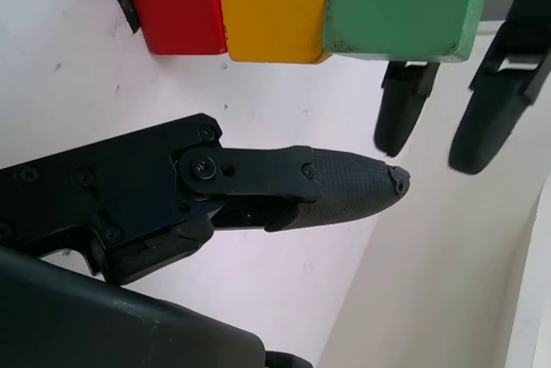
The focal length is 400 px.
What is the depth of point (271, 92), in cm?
32.4
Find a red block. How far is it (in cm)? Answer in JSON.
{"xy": [180, 22], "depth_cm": 18.0}
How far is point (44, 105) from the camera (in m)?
0.170
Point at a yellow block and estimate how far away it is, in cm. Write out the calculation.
Location: (271, 27)
Endpoints: (225, 27), (323, 27)
Apparent span = 323 - 225 = 98 px
Actual span ≈ 4.2 cm
Distance = focal length * actual span / apparent span = 400 * 4.2 / 98 = 17.1 cm
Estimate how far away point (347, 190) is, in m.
0.105
